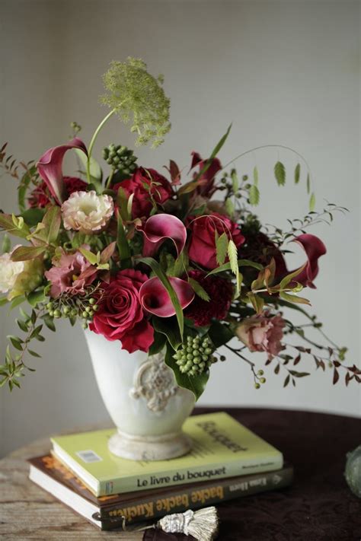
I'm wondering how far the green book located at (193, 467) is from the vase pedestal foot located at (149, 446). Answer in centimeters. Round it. 6 cm
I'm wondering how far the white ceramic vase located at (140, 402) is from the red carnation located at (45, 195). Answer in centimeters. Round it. 26 cm
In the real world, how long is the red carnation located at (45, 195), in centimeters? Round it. 7 cm
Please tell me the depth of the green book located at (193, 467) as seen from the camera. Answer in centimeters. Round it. 114 cm
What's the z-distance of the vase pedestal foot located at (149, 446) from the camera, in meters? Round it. 1.16 m
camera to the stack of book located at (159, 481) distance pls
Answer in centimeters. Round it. 112 cm
